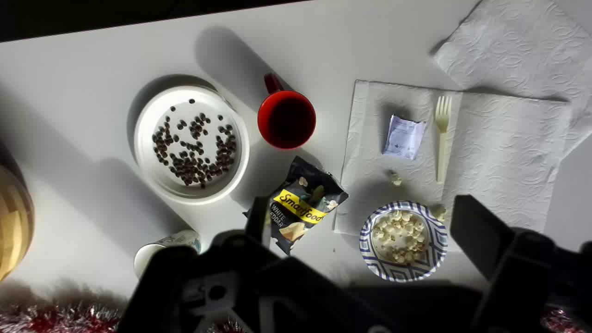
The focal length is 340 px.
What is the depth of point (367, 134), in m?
0.597
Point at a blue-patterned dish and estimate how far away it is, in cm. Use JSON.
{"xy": [416, 271], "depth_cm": 59.9}
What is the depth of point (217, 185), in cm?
63.8
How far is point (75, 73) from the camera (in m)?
0.649
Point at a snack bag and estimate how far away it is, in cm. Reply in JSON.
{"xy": [309, 194], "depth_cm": 58.1}
